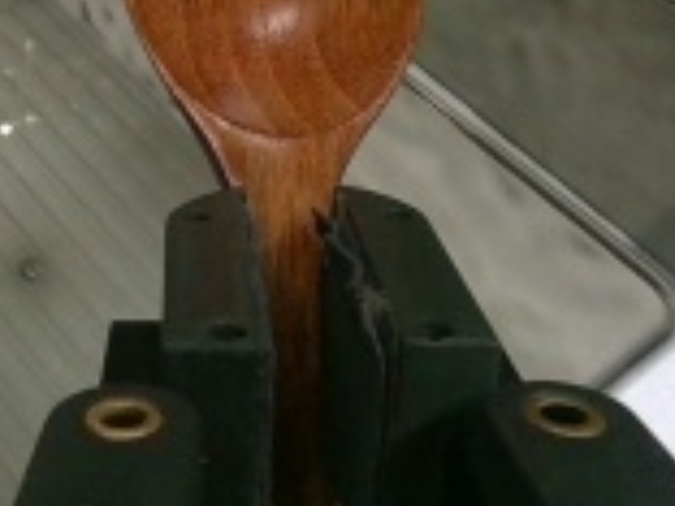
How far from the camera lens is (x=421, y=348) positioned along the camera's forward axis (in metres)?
0.076

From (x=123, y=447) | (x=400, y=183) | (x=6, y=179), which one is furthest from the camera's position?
(x=400, y=183)

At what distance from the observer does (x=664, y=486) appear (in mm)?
67

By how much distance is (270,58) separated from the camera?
108 mm

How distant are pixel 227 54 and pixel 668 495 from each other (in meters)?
0.067

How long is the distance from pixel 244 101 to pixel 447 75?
252mm

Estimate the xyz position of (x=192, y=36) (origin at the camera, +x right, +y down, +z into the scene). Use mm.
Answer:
(-17, -25, 109)

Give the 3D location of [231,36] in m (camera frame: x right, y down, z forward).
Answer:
(-0.013, -0.025, 0.109)

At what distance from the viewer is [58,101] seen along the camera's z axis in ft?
0.986

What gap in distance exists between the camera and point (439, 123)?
338 mm

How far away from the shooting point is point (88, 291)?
0.259 meters

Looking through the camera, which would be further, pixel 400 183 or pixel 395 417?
pixel 400 183

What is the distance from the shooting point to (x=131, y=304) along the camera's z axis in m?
0.259

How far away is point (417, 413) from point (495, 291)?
223mm

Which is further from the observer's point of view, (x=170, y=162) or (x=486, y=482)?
(x=170, y=162)

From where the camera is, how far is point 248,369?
0.075 metres

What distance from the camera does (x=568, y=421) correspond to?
0.075 m

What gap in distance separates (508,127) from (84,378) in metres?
0.177

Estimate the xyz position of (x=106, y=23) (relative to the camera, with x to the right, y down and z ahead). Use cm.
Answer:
(-8.0, -7.9, 31.5)

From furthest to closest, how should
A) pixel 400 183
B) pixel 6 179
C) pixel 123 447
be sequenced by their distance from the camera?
1. pixel 400 183
2. pixel 6 179
3. pixel 123 447

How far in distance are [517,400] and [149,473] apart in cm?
2.9
